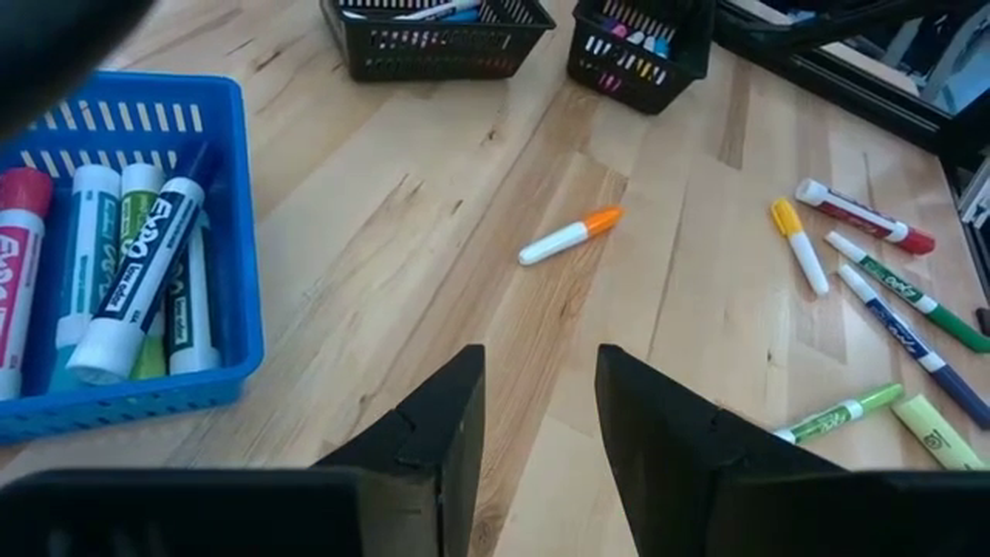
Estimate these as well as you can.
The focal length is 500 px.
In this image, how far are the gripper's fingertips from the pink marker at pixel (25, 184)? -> Approximately 252 mm
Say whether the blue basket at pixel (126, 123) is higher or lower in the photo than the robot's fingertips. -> Higher
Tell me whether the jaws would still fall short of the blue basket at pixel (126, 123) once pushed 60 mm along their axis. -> Yes
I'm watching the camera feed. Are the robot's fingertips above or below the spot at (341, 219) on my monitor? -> Below
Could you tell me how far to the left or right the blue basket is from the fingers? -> Left 183 mm
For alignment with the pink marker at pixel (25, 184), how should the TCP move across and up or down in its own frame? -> Left 219 mm, up 22 mm
